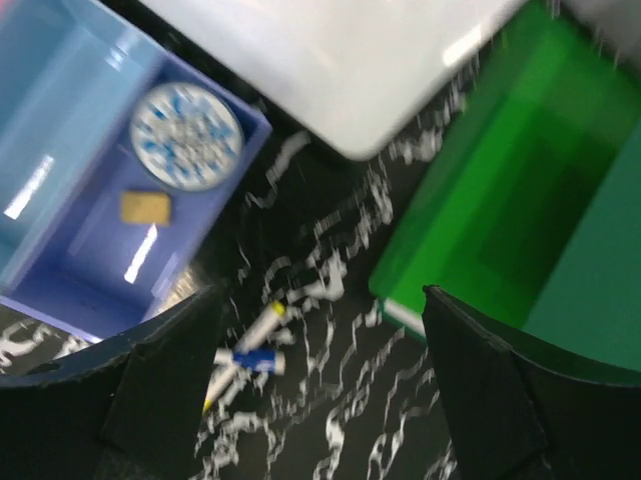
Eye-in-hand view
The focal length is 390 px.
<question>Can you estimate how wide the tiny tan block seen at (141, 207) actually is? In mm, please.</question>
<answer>23 millimetres</answer>
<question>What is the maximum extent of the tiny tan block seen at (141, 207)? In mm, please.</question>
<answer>33 millimetres</answer>
